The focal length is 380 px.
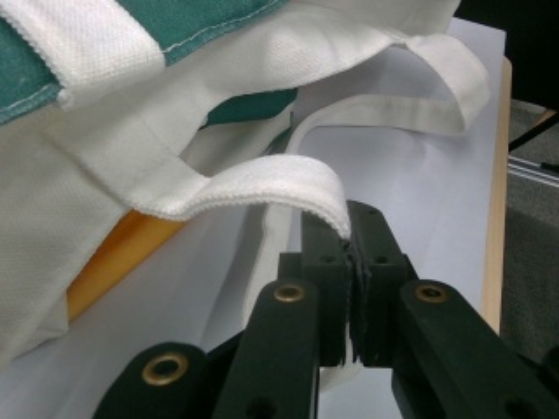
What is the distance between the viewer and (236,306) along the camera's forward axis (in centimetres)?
19.8

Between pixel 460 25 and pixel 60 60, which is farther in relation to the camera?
pixel 460 25

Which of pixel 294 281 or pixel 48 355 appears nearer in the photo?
pixel 294 281

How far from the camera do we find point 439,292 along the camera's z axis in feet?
0.228

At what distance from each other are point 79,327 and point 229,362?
6.01 inches

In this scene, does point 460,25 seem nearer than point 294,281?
No

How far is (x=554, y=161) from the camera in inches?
57.90

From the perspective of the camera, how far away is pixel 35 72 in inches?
2.94

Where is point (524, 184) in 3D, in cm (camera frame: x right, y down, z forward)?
(91.7, -9.5, 135.5)

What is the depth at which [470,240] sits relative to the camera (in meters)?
0.232

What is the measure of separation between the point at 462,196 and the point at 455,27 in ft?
0.758

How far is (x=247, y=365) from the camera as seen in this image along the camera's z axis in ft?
0.176

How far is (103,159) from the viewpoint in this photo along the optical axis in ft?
0.315

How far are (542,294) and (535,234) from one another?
2.80 inches

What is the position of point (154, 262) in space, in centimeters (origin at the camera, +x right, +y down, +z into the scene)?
(-6.7, 2.9, 20.9)

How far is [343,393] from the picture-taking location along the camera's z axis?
17.4cm

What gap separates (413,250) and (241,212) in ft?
0.348

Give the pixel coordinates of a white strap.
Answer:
(282, 187)
